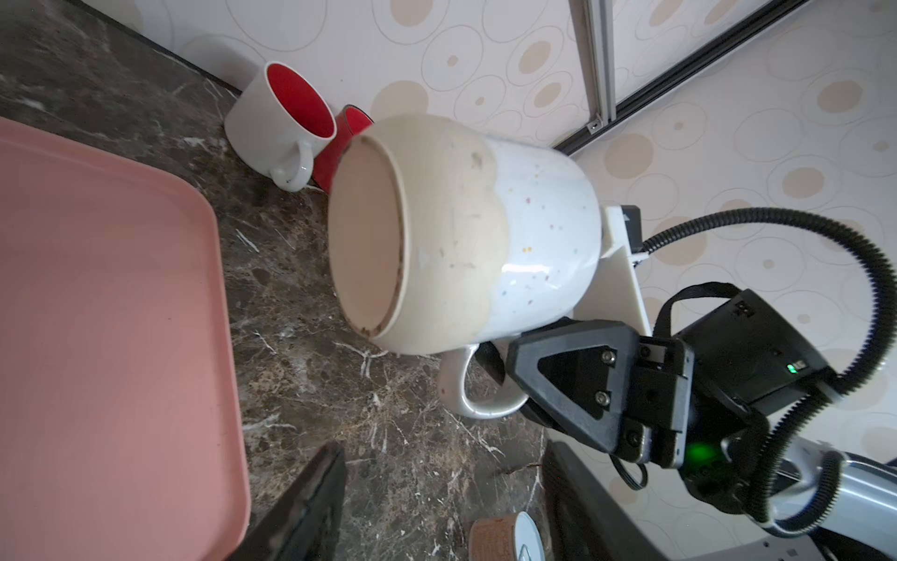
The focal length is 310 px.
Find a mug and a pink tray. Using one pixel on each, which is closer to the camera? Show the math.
Mug: at (465, 217), depth ≈ 9.2 cm
Pink tray: at (126, 482), depth ≈ 17.3 cm
Compare the depths: 9.2 < 17.3
Answer: mug
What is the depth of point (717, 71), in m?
0.688
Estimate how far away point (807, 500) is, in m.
0.224
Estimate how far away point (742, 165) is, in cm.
65.9
